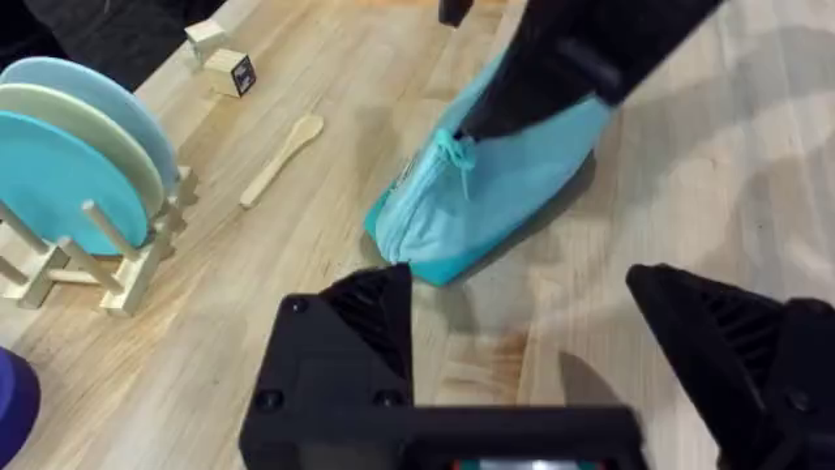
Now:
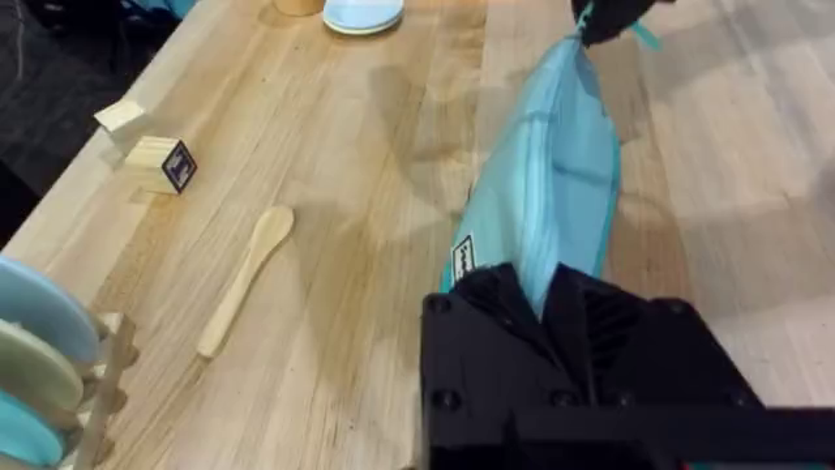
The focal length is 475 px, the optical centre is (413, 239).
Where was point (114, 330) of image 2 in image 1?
[183, 178]
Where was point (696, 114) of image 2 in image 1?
[662, 92]
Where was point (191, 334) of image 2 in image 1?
[236, 192]
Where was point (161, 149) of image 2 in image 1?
[232, 59]
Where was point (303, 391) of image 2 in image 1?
[309, 237]
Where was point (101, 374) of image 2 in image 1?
[172, 202]
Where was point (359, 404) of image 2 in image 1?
[347, 251]
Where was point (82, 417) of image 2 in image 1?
[157, 226]
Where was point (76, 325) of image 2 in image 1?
[164, 156]
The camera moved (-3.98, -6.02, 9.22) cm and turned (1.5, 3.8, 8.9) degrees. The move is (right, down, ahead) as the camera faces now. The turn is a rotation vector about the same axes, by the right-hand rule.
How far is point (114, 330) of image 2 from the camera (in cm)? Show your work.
In image 1: (183, 178)
Lens distortion: small
Corrected for the turn = (183, 178) rotated by (-1.5, -3.8, -8.9) degrees = (137, 229)
Disparity in y = 229 - 330 = -101 px
Pixels from centre = 229 - 239 = -10 px
Depth = (focal length × move down - pixels from centre × move ahead) / disparity = (475 × (-6.02) - (-10) × 9.22) / (-101) = (-2859.5 - (-92.2)) / (-101) = -2767.3 / (-101) = 27.4 cm
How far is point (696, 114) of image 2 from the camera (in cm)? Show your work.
In image 1: (662, 92)
Lens distortion: small
Corrected for the turn = (662, 92) rotated by (-1.5, -3.8, -8.9) degrees = (598, 77)
Disparity in x = 598 - 696 = -98 px
Pixels from centre = 598 - 413 = 185 px
Depth = (focal length × move right - pixels from centre × move ahead) / disparity = (475 × (-3.98) - 185 × 9.22) / (-98) = (-1890.5 - 1705.7) / (-98) = -3596.2 / (-98) = 36.7 cm
